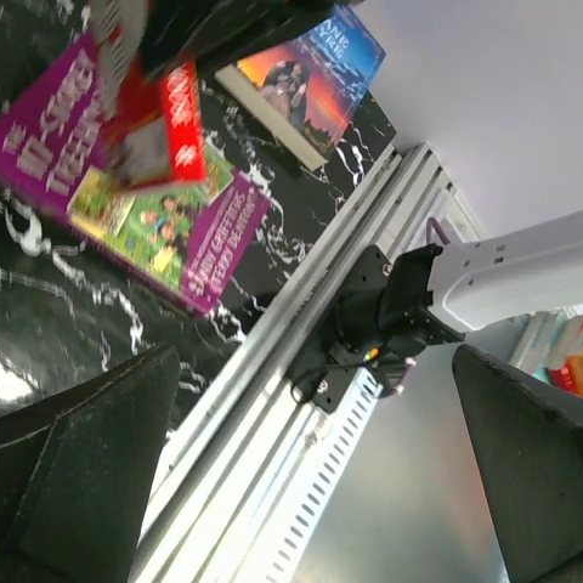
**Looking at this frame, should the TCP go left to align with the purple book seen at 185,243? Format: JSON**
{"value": true}

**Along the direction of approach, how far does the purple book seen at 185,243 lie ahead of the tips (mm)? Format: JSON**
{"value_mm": 203}

